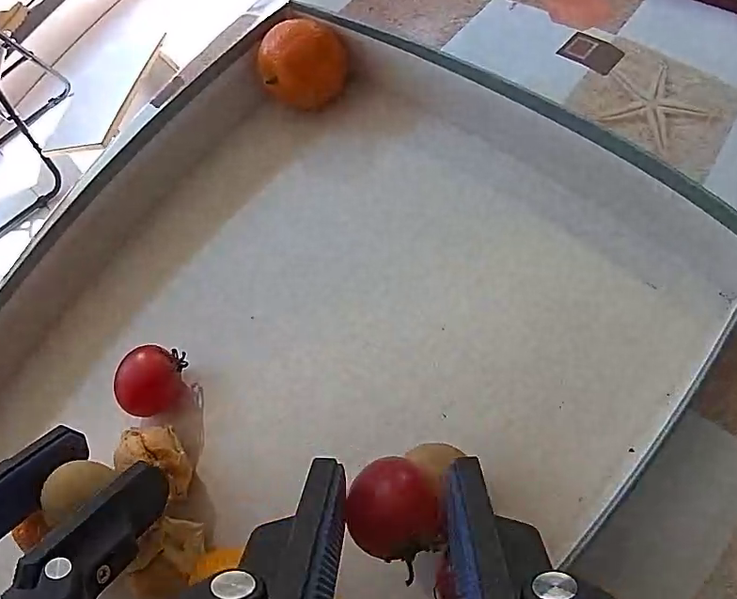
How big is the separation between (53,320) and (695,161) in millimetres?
261

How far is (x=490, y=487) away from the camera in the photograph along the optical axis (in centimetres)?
15.4

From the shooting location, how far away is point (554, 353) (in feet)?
0.542

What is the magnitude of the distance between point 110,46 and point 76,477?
157.2 cm

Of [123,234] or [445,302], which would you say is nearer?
[445,302]

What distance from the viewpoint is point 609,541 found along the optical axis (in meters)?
0.140

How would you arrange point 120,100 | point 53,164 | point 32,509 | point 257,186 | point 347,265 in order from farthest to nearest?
point 53,164 → point 120,100 → point 257,186 → point 347,265 → point 32,509

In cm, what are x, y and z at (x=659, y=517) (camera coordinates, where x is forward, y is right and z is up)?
(13.8, 8.0, -6.0)

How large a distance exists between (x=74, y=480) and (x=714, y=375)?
187 millimetres

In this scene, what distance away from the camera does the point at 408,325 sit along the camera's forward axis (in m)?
0.181

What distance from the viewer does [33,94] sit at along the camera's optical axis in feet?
4.517

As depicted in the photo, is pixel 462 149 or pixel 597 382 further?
pixel 462 149

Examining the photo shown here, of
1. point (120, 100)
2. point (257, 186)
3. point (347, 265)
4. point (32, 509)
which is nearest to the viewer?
point (32, 509)

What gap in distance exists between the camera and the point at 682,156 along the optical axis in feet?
0.599

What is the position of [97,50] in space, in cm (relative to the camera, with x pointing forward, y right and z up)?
(138.8, -76.0, 69.9)

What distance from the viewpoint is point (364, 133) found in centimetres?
22.0

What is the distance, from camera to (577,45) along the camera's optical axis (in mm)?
218

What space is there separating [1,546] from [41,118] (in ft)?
4.729

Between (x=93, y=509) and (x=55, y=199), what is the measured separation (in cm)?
120.6

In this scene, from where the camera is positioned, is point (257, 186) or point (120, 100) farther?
point (120, 100)

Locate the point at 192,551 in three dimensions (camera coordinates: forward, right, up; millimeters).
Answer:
(151, -52, -72)

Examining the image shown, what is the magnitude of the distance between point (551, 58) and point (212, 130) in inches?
5.68

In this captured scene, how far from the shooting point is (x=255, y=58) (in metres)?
0.226
